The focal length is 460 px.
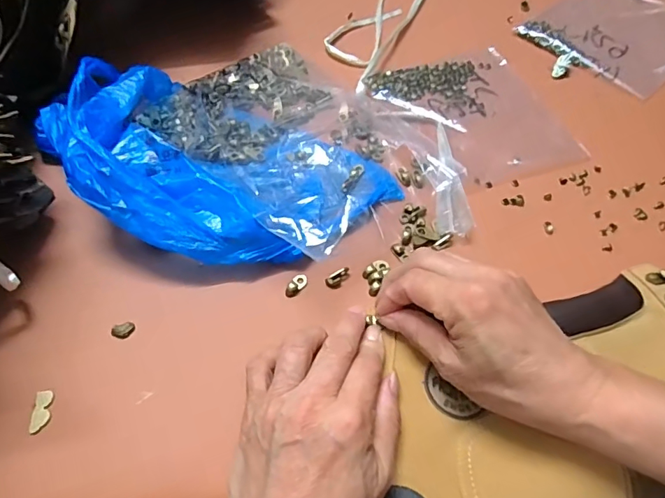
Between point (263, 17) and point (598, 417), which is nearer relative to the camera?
point (598, 417)

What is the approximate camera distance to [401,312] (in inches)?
11.14

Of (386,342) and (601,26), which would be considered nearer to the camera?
(386,342)

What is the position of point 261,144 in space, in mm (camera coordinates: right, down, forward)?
(-61, -88, 390)

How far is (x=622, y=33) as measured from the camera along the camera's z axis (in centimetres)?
49.5

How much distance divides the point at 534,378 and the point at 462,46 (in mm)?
365

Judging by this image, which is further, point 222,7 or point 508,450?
point 222,7

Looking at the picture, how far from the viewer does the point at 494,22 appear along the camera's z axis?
50.3cm

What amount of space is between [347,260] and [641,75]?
1.145 ft

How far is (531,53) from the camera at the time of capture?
1.556 feet

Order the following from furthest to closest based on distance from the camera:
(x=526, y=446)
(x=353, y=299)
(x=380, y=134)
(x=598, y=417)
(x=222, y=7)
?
(x=222, y=7) > (x=380, y=134) > (x=353, y=299) > (x=526, y=446) > (x=598, y=417)

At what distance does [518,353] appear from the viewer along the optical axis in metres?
0.235

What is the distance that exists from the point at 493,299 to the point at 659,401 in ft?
0.275

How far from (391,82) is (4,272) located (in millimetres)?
350

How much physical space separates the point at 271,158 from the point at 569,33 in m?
0.348

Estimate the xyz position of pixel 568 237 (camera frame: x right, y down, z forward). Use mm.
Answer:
(176, -9, 359)

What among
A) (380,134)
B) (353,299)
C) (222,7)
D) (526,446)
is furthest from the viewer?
(222,7)

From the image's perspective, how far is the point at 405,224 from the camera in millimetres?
353

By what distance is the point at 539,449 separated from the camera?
0.262 metres

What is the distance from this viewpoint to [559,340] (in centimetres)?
24.6

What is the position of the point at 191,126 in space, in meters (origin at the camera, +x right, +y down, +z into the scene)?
(-0.120, -0.104, 0.389)

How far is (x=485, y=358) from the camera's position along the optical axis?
236 mm

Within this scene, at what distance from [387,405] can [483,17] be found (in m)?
0.435
